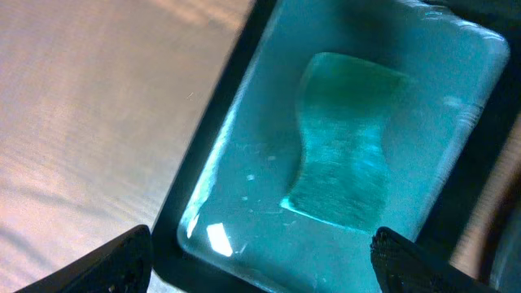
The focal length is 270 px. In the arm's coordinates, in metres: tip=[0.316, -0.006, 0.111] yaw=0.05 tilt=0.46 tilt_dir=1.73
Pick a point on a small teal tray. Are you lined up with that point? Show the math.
Small teal tray: at (243, 176)
Spot straight below the gripper: (268, 189)
Gap right in the picture ≈ -0.020 m
Gap up in the picture ≈ 0.010 m
Picture right, in the arm's axes = (cos(yaw), sin(yaw)) = (cos(0.05), sin(0.05)) = (0.999, 0.050)
Picture up, in the arm's axes = (-sin(yaw), cos(yaw)) = (-0.050, 0.999)
Move = gap right × picture right + gap up × picture up = -0.020 × (0.999, 0.050) + 0.010 × (-0.050, 0.999) = (-0.020, 0.009) m
New position = tip + move = (0.316, -0.006) + (-0.020, 0.009) = (0.296, 0.003) m
Distance to move = √((-0.020)² + 0.009²) = 0.022 m
Lined up (within 0.02 m)? 0.022 ≥ 0.02, so no
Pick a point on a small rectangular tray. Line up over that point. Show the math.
Small rectangular tray: at (243, 203)
Spot straight below the gripper: (268, 189)
Gap right in the picture ≈ -0.020 m
Gap up in the picture ≈ -0.011 m
Picture right, in the arm's axes = (cos(yaw), sin(yaw)) = (cos(0.05), sin(0.05)) = (0.999, 0.050)
Picture up, in the arm's axes = (-sin(yaw), cos(yaw)) = (-0.050, 0.999)
Move = gap right × picture right + gap up × picture up = -0.020 × (0.999, 0.050) + (-0.011) × (-0.050, 0.999) = (-0.019, -0.012) m
New position = tip + move = (0.316, -0.006) + (-0.019, -0.012) = (0.297, -0.018) m
Distance to move = √((-0.019)² + (-0.012)²) = 0.022 m
Lined up before the move (within 0.02 m)? 0.022 ≥ 0.02, so no
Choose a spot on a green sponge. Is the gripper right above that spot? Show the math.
Green sponge: at (342, 155)
Spot straight below the gripper: (268, 189)
Gap right in the picture ≈ 0.050 m
Gap up in the picture ≈ 0.029 m
Picture right, in the arm's axes = (cos(yaw), sin(yaw)) = (cos(0.05), sin(0.05)) = (0.999, 0.050)
Picture up, in the arm's axes = (-sin(yaw), cos(yaw)) = (-0.050, 0.999)
Move = gap right × picture right + gap up × picture up = 0.050 × (0.999, 0.050) + 0.029 × (-0.050, 0.999) = (0.049, 0.031) m
New position = tip + move = (0.316, -0.006) + (0.049, 0.031) = (0.365, 0.025) m
Distance to move = √(0.049² + 0.031²) = 0.058 m
Lined up (within 0.02 m)? 0.058 ≥ 0.02, so no
